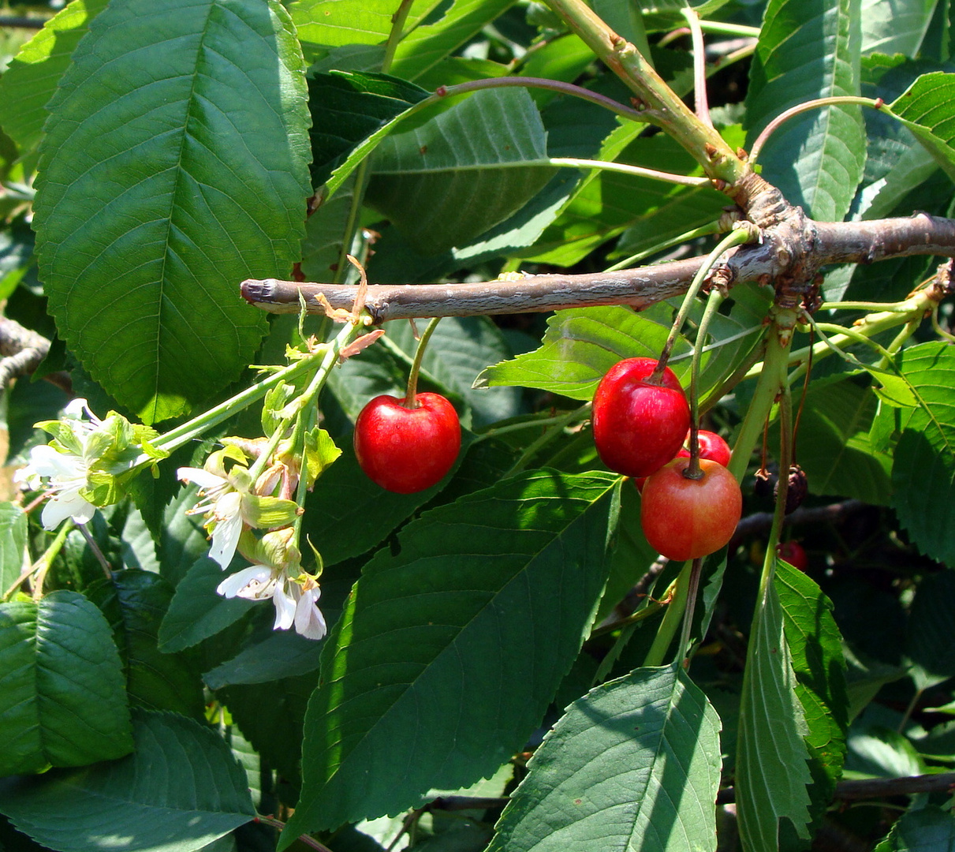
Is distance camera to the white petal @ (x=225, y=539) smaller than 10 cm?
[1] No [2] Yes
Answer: [1] No
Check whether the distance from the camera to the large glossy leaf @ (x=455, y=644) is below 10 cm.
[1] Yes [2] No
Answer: [2] No
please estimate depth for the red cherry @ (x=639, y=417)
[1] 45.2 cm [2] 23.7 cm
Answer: [2] 23.7 cm
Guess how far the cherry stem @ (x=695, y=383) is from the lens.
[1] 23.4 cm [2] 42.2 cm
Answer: [1] 23.4 cm
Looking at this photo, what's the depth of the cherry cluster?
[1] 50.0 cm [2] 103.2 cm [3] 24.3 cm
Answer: [3] 24.3 cm
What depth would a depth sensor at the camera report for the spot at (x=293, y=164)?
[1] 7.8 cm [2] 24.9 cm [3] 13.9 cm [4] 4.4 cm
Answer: [2] 24.9 cm
